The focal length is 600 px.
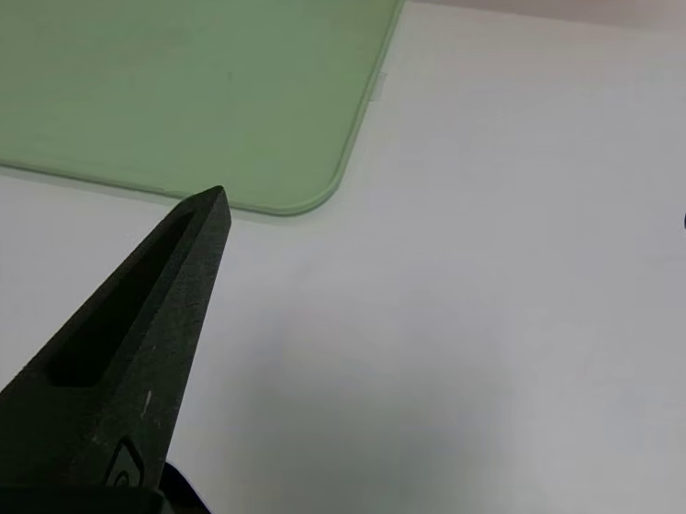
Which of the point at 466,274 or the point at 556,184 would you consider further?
the point at 556,184

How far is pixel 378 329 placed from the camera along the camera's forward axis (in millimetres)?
324

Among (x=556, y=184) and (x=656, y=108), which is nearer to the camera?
(x=556, y=184)

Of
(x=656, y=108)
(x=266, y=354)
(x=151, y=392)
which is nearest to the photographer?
(x=151, y=392)

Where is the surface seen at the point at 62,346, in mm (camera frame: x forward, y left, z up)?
(84, 37, -12)

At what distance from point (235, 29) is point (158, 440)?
1.379 ft

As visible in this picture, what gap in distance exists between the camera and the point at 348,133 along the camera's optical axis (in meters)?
0.394

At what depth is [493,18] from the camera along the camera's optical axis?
44.1 centimetres

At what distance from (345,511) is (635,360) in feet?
0.542

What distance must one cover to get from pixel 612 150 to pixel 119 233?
312mm

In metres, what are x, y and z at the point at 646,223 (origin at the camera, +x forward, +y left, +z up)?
(0.339, -0.182, 0.020)

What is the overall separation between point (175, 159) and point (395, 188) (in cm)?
14.4

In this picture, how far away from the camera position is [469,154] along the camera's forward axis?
378 mm

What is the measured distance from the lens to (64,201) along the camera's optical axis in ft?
1.279

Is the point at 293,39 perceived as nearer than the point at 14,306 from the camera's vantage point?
No

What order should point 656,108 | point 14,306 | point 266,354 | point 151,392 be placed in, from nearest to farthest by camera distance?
point 151,392 → point 266,354 → point 14,306 → point 656,108

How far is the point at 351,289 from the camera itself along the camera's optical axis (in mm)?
338

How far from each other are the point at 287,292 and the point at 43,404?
0.878 ft

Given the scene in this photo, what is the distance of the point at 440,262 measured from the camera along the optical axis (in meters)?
0.341

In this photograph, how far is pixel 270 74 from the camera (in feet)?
1.406

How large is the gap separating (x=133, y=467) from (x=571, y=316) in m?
0.279

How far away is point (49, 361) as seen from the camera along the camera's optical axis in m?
0.081

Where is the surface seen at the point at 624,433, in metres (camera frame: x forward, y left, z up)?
(0.283, -0.138, -0.087)
